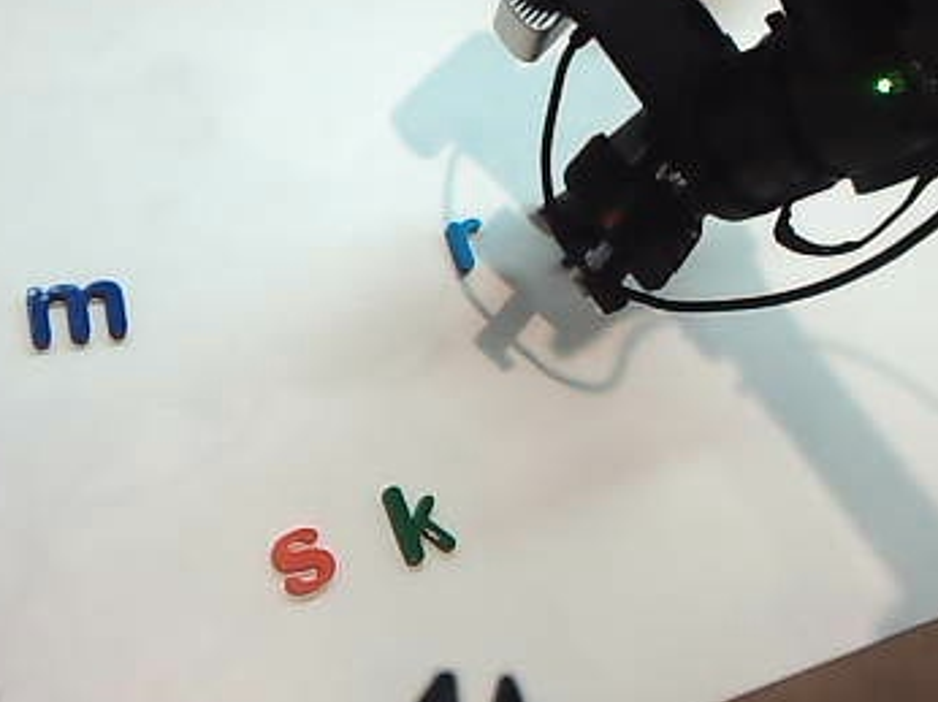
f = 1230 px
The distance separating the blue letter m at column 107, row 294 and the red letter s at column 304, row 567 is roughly thirteen centimetres.
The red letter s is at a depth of forty-six centimetres.
